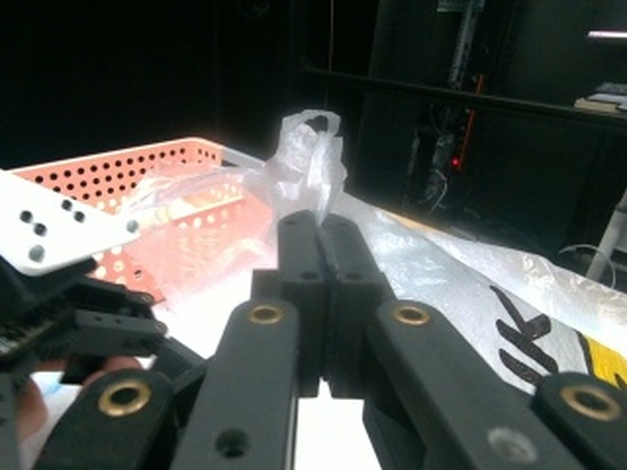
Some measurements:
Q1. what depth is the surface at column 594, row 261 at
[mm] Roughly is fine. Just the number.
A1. 1493

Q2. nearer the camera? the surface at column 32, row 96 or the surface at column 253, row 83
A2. surface at column 32, row 96

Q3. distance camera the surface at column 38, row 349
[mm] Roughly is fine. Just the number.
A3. 181

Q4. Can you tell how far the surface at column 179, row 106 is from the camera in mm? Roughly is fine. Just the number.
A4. 1333

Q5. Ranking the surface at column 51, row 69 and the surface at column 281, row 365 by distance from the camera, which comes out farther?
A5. surface at column 51, row 69

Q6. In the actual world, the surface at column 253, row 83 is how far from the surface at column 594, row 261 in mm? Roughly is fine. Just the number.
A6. 1301

